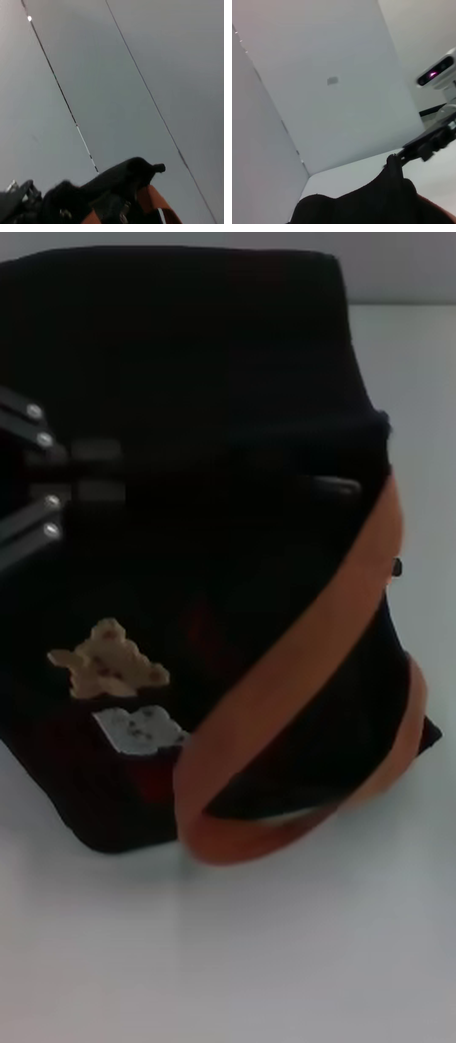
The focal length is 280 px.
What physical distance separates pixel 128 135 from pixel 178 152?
0.160m

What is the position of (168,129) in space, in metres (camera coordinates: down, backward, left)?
(0.041, -0.688, -0.137)

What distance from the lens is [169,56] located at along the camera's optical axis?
2.091 ft

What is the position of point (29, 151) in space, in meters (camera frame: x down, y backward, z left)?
(0.126, -0.890, 0.262)

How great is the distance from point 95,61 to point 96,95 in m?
0.103

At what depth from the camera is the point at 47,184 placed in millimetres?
884

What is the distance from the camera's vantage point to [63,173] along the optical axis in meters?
0.917

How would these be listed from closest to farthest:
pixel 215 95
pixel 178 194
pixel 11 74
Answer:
pixel 215 95, pixel 178 194, pixel 11 74

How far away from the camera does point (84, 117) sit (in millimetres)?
930

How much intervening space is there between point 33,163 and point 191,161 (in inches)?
19.20

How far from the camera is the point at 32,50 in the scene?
100.7cm

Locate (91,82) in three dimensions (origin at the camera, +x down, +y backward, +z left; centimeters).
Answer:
(-9.2, -85.9, 6.3)

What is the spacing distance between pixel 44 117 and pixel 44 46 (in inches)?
10.17

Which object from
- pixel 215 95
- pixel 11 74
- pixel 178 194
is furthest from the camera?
pixel 11 74

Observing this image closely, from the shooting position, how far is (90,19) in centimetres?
80.0

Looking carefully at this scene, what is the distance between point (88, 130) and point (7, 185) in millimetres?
292

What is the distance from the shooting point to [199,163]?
0.649 m

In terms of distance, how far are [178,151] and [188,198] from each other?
0.394 feet

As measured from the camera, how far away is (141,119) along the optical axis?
0.744 m

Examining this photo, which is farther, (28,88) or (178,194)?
(28,88)

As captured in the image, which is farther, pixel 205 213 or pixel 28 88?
pixel 28 88

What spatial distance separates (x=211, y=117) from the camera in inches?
23.60

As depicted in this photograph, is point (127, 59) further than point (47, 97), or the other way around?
point (47, 97)
